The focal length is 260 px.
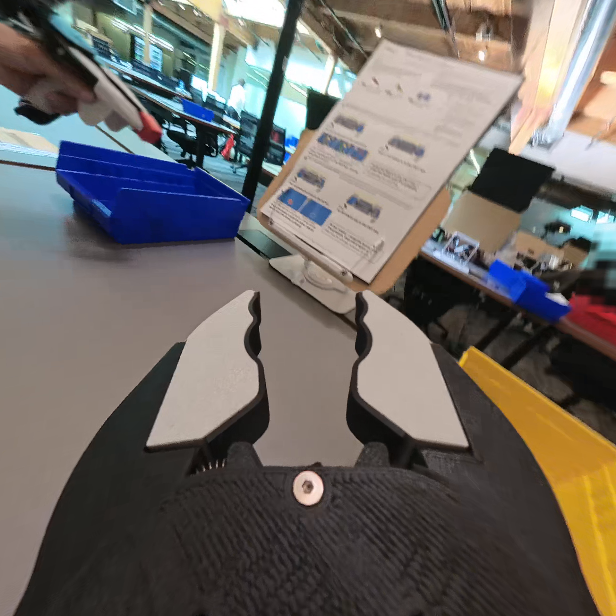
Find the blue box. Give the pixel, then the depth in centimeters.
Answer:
(150, 203), 44.2 centimeters

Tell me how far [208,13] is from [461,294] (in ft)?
23.34

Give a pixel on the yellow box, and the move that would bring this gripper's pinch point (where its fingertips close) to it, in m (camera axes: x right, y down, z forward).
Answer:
(550, 450), offset (0.342, 0.209, 0.220)

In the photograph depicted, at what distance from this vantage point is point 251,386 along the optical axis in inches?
2.96

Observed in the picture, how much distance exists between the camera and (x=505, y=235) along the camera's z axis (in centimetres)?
140.5

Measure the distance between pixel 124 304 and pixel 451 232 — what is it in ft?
5.64

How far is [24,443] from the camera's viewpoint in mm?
199

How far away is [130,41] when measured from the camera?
4.70m

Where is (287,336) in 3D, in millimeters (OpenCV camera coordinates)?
(-34, 47, 426)

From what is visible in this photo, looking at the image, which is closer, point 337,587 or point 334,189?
point 337,587

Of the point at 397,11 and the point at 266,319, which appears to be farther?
the point at 397,11

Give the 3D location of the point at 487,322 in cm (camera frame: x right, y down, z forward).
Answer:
(235.8, 18.8, 340.1)

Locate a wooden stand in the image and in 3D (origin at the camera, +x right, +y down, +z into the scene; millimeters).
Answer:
(411,249), at (179, -101, 447)

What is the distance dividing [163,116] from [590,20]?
4157 mm

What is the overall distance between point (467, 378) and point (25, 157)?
91.4cm

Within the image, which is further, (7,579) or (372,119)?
(372,119)

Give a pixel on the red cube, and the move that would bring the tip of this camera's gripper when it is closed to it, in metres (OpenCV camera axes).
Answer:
(150, 128), offset (-0.216, -0.238, 0.208)

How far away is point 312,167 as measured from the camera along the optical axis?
1.751 feet

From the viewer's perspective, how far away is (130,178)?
1.888ft

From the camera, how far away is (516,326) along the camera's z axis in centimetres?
353.1

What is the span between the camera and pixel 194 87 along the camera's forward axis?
477.4cm
